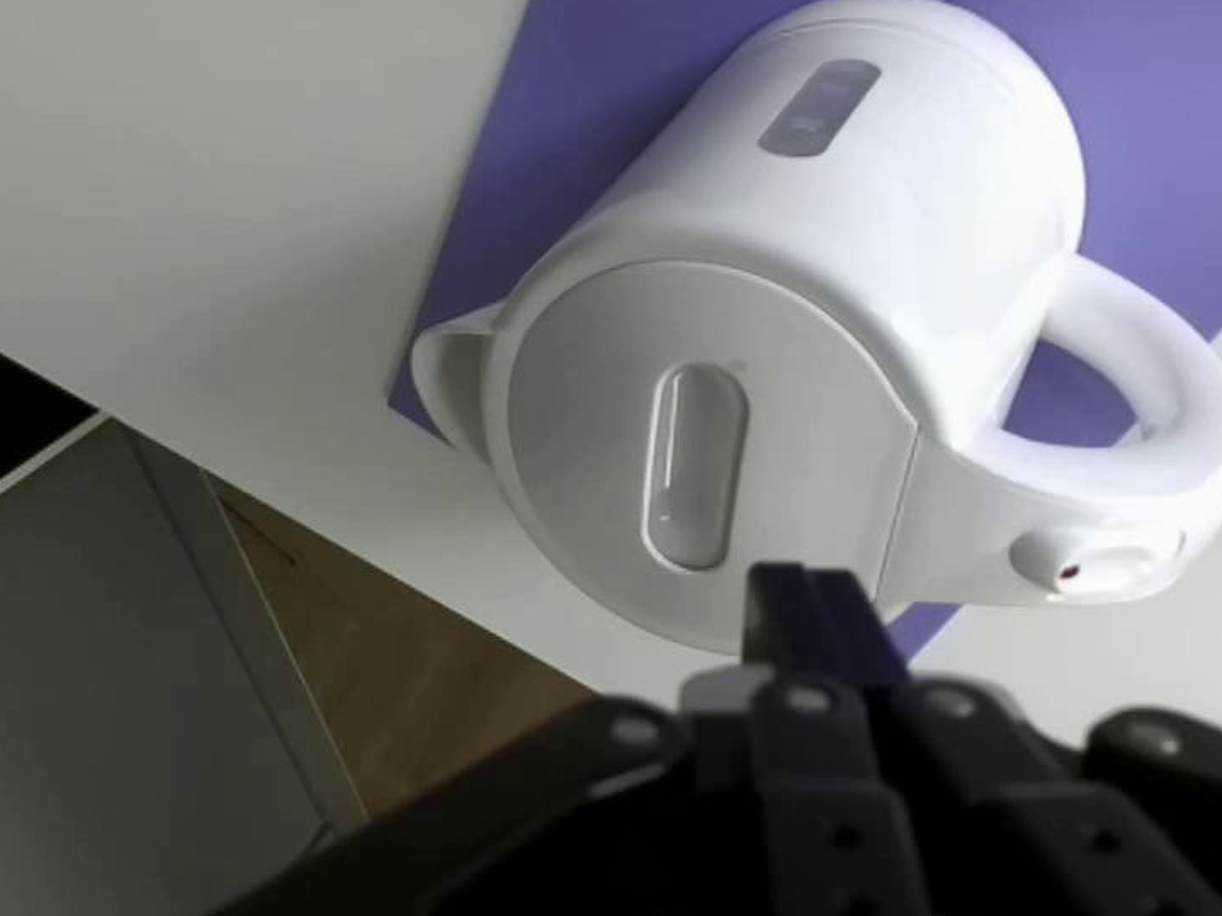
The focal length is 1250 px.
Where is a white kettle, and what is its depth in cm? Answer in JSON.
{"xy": [724, 393], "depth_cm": 28.4}
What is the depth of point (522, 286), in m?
0.296
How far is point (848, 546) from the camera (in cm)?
29.4
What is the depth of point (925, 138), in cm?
31.5
